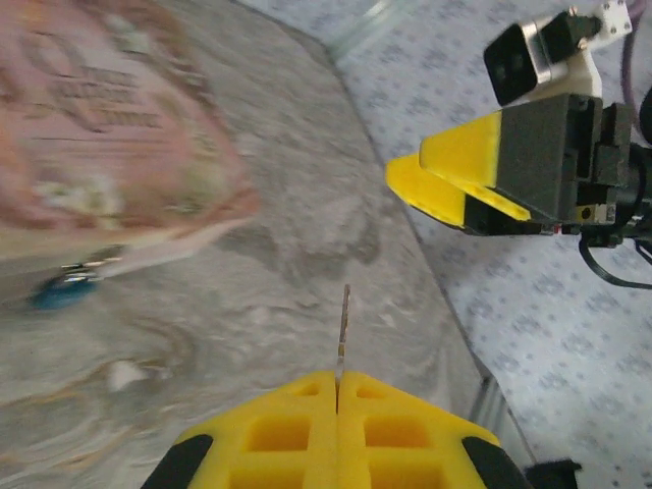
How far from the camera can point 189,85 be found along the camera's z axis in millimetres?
289

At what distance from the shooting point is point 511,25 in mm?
234

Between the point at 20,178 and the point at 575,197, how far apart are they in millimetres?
255

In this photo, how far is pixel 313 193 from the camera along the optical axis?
53.1 cm

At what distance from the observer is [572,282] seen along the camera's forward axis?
69.2 cm

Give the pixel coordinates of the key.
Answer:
(345, 321)

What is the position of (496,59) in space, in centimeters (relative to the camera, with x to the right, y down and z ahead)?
(10.7, -12.0, 25.5)

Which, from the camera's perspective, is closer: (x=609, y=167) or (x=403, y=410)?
(x=403, y=410)

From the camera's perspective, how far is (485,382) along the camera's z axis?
0.750 metres

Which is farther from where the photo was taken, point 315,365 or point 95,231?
point 315,365

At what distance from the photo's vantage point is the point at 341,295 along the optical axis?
48.7 cm

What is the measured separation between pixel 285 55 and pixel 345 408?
0.652 metres

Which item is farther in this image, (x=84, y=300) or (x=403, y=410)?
(x=84, y=300)

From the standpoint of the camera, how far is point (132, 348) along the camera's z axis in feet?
0.881

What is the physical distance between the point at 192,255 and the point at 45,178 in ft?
0.520

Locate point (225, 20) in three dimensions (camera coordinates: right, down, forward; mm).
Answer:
(-142, -301, 532)

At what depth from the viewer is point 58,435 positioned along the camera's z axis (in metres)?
0.218

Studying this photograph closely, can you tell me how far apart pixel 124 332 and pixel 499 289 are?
0.669m
